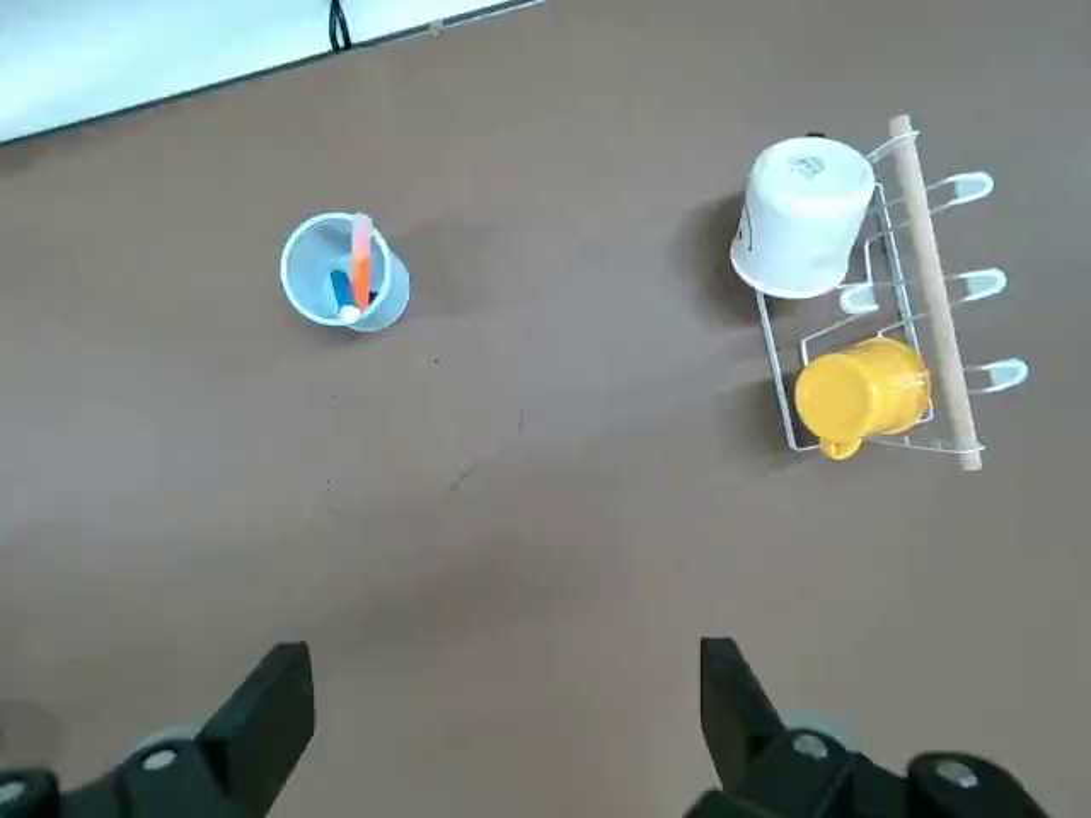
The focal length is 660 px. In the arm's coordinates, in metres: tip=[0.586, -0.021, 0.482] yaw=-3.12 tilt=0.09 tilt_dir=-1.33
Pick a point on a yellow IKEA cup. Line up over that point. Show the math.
Yellow IKEA cup: at (865, 391)
Going straight down, the gripper lands at: (551, 456)
Error right in the image ≈ 0.223 m
Error up in the image ≈ 0.059 m
Image right, in the arm's axes = (cos(yaw), sin(yaw)) = (cos(-3.12), sin(-3.12)) = (-1.000, -0.022)
Image up, in the arm's axes = (-sin(yaw), cos(yaw)) = (0.022, -1.000)
Move = error right · image right + error up · image up = 0.223 · (-1.000, -0.022) + 0.059 · (0.022, -1.000) = (-0.222, -0.064) m
Goal = tip + move = (0.586, -0.021) + (-0.222, -0.064) = (0.364, -0.085) m
Length of the move = √((-0.222)² + (-0.064)²) = 0.231 m
Lined up already (within 0.02 m)? 0.231 ≥ 0.02, so no
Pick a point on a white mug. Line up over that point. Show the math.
White mug: at (812, 183)
Going straight down, the gripper lands at: (551, 456)
Error right in the image ≈ 0.192 m
Error up in the image ≈ 0.208 m
Image right, in the arm's axes = (cos(yaw), sin(yaw)) = (cos(-3.12), sin(-3.12)) = (-1.000, -0.022)
Image up, in the arm's axes = (-sin(yaw), cos(yaw)) = (0.022, -1.000)
Move = error right · image right + error up · image up = 0.192 · (-1.000, -0.022) + 0.208 · (0.022, -1.000) = (-0.187, -0.212) m
Goal = tip + move = (0.586, -0.021) + (-0.187, -0.212) = (0.399, -0.233) m
Length of the move = √((-0.187)² + (-0.212)²) = 0.283 m
Lined up already (within 0.02 m)? 0.283 ≥ 0.02, so no
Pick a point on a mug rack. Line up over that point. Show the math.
Mug rack: at (911, 212)
Going straight down, the gripper lands at: (551, 456)
Error right in the image ≈ 0.254 m
Error up in the image ≈ 0.184 m
Image right, in the arm's axes = (cos(yaw), sin(yaw)) = (cos(-3.12), sin(-3.12)) = (-1.000, -0.022)
Image up, in the arm's axes = (-sin(yaw), cos(yaw)) = (0.022, -1.000)
Move = error right · image right + error up · image up = 0.254 · (-1.000, -0.022) + 0.184 · (0.022, -1.000) = (-0.250, -0.190) m
Goal = tip + move = (0.586, -0.021) + (-0.250, -0.190) = (0.336, -0.211) m
Length of the move = √((-0.250)² + (-0.190)²) = 0.314 m
Lined up already (within 0.02 m)? 0.314 ≥ 0.02, so no
